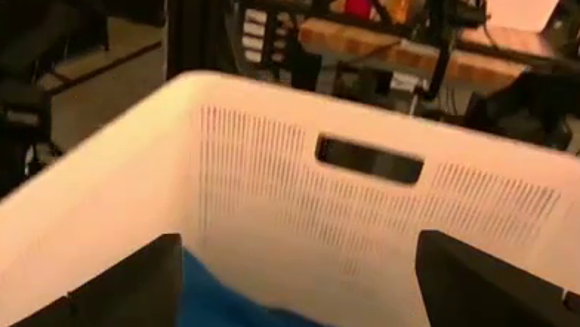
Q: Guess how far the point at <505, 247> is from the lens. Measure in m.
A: Approximately 0.351 m.
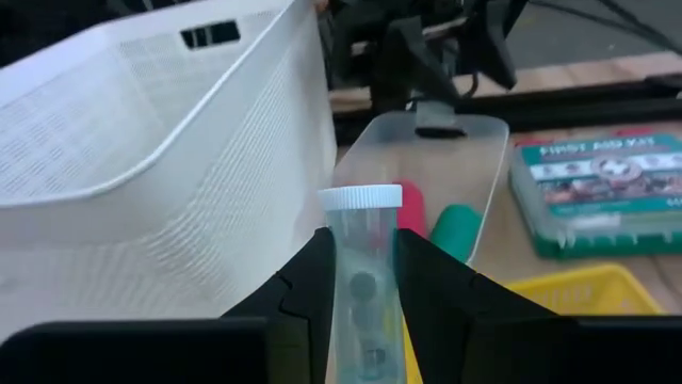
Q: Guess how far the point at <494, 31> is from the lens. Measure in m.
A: Approximately 0.294 m.
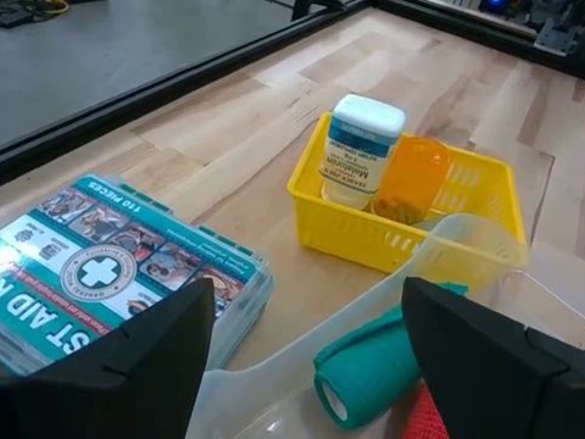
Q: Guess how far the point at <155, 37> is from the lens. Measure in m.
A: Approximately 2.408 m.
